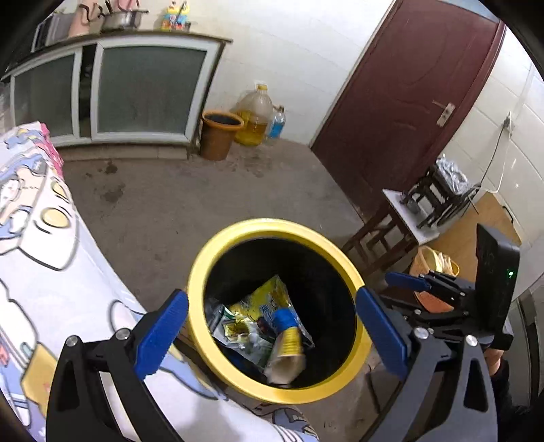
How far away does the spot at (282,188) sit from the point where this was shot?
131.1 cm

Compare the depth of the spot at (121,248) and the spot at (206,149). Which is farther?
the spot at (206,149)

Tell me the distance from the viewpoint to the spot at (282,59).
120.1 cm

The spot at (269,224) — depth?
33.0 cm

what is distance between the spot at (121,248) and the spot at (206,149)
78.4 cm

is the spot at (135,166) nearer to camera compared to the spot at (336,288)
no

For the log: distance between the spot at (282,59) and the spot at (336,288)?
166.2 cm

